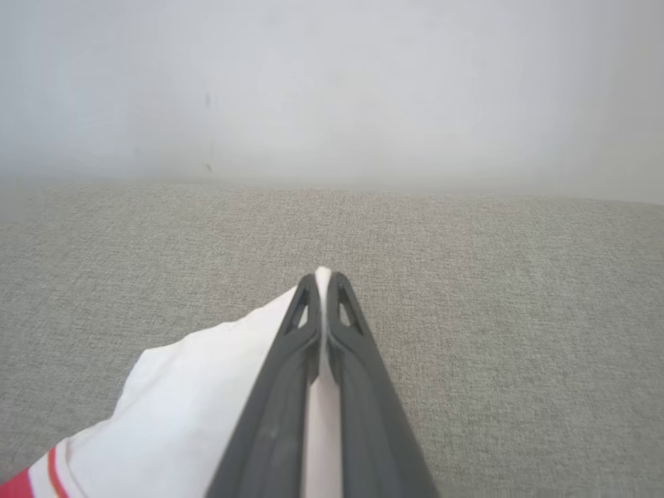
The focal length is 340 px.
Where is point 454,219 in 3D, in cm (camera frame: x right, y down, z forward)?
(8.2, -2.0, 22.7)

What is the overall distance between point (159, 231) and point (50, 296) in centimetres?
7.3

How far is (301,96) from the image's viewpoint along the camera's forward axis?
0.377m

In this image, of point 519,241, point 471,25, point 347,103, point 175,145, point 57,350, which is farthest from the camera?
point 175,145

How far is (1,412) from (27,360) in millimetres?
27

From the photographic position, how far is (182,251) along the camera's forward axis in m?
0.217

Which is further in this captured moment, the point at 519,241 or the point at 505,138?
the point at 505,138

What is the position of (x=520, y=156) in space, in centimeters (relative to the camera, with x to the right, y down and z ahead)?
(22.2, -10.9, 39.8)

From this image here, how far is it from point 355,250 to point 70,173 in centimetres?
48.4

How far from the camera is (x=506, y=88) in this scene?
1.142ft

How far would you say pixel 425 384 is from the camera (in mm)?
149

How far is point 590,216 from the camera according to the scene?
22.6 cm

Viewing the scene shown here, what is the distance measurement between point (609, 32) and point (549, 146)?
11.6cm

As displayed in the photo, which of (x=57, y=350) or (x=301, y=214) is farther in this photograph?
(x=301, y=214)

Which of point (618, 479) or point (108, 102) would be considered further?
point (108, 102)

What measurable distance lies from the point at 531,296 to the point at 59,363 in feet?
0.822

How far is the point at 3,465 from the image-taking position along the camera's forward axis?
0.134m

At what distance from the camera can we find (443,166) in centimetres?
41.9

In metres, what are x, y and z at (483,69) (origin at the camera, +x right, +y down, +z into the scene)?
(0.148, -0.176, 0.338)

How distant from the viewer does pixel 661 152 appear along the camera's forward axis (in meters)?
0.375

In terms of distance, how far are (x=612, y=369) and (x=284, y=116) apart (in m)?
0.371

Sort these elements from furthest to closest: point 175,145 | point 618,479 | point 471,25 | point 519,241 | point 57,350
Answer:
point 175,145, point 471,25, point 519,241, point 57,350, point 618,479

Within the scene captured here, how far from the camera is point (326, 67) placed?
0.353m
